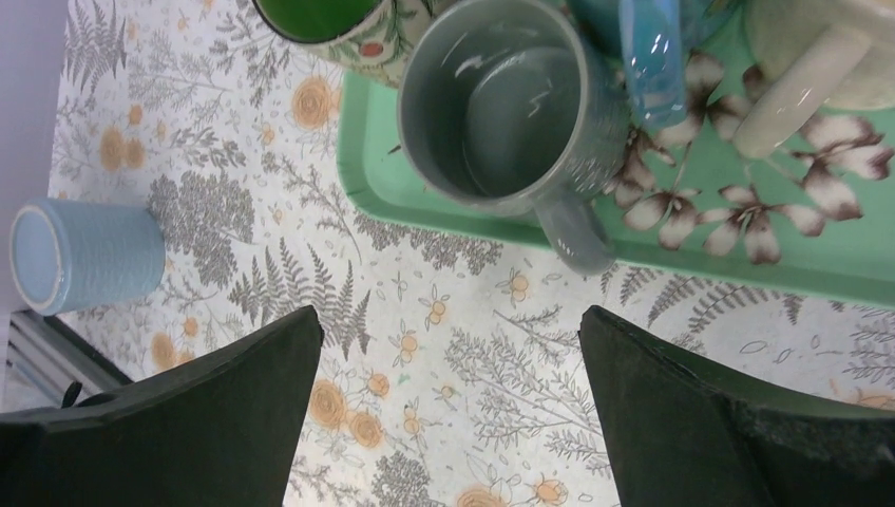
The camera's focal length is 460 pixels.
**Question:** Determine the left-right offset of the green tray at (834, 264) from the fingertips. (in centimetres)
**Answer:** right by 18.2

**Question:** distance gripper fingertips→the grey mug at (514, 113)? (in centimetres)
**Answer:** 16.9

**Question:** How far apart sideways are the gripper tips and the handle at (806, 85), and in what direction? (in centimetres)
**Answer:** right by 12.2

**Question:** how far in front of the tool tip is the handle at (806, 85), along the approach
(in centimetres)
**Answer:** 6.2

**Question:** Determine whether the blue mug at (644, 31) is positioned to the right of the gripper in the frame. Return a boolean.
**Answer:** True

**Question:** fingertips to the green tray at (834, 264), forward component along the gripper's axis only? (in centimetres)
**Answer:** 5.3

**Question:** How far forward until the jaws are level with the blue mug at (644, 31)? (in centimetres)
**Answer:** 7.3

